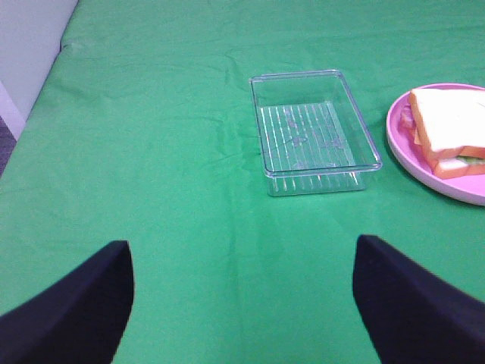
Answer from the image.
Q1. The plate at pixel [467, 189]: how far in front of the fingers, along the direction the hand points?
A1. Roughly 30.3 centimeters.

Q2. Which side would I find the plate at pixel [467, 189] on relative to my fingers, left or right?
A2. The plate at pixel [467, 189]? right.

